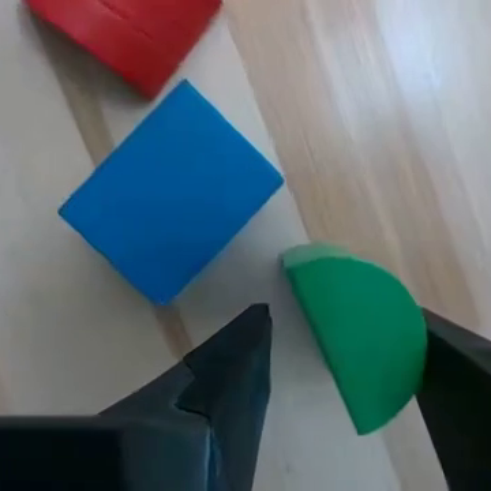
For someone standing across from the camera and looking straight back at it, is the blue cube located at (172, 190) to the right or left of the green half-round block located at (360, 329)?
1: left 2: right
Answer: 2
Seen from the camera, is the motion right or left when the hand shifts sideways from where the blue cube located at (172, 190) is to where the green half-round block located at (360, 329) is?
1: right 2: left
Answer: 1
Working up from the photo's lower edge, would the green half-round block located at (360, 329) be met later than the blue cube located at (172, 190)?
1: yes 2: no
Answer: 2
